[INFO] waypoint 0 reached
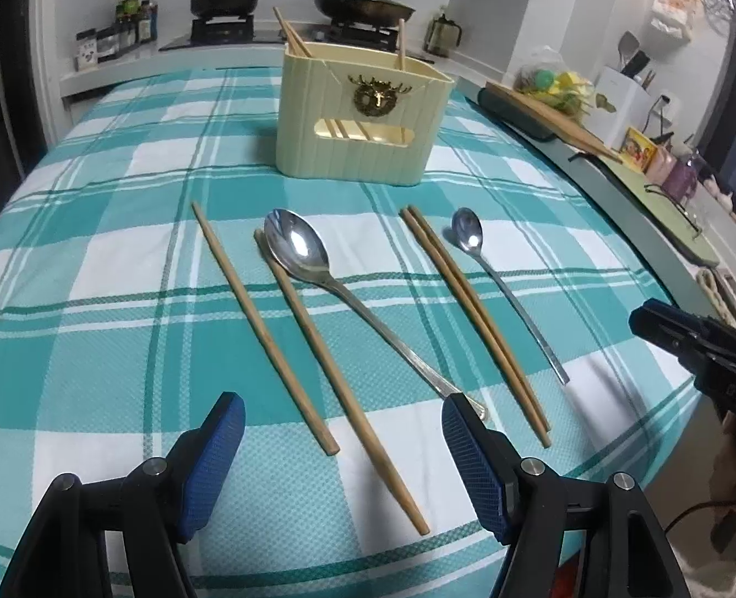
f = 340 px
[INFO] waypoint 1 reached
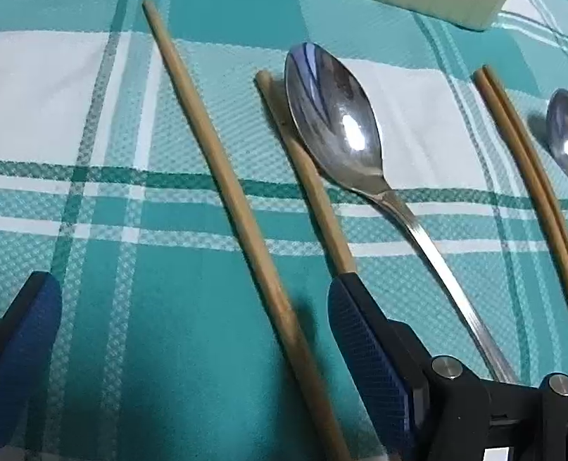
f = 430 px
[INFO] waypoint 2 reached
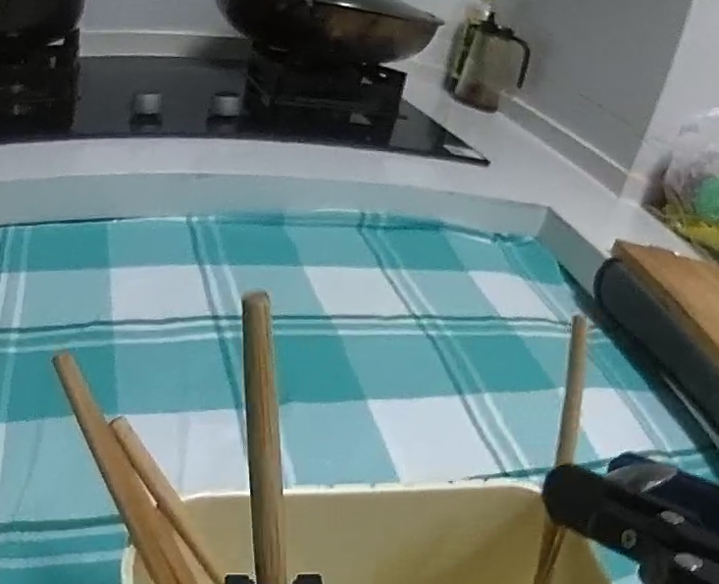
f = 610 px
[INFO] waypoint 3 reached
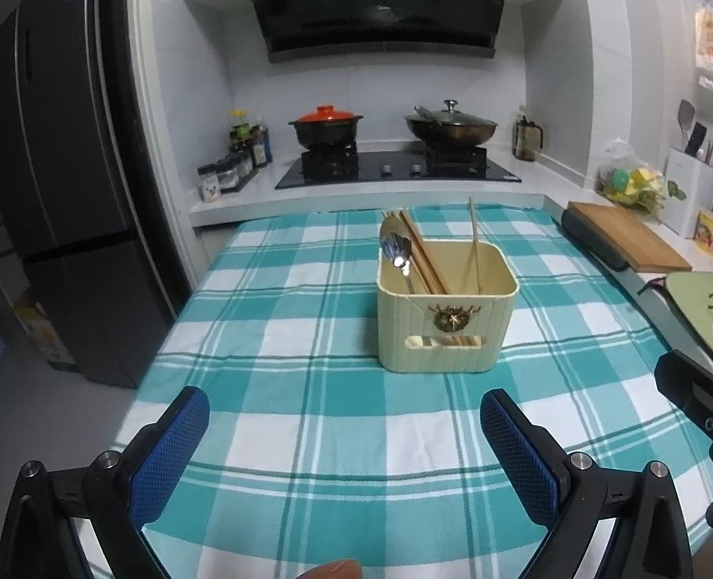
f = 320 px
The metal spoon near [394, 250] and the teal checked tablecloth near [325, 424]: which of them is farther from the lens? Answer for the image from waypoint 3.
The metal spoon.
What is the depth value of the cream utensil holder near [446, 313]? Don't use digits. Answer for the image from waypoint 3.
Thirty-four centimetres.
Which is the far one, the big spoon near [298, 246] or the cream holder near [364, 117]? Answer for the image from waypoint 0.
The cream holder.
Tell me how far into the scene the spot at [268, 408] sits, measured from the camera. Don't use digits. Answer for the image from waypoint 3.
Thirty-seven centimetres.
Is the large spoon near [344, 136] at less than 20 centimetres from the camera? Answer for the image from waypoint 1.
Yep.
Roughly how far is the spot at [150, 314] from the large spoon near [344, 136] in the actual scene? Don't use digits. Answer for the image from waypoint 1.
Nine centimetres.
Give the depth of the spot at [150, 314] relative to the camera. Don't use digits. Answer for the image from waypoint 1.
Thirteen centimetres.
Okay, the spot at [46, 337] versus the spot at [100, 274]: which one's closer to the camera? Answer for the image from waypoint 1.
The spot at [46, 337].
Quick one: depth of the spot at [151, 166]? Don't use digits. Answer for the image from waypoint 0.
Twenty-nine centimetres.
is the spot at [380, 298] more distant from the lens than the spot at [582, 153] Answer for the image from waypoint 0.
Nope.
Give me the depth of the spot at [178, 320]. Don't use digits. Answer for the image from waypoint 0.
Nineteen centimetres.
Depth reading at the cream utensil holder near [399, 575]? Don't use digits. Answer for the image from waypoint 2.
Twenty-two centimetres.
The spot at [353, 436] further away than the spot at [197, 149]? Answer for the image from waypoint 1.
Nope.
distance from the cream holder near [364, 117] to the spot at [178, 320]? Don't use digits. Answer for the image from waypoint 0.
Twenty-three centimetres.
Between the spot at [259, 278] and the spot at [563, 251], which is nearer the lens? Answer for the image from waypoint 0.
The spot at [259, 278].
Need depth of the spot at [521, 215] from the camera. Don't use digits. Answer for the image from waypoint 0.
Thirty-seven centimetres.
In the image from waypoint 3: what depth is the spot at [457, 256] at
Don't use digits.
Forty-three centimetres.
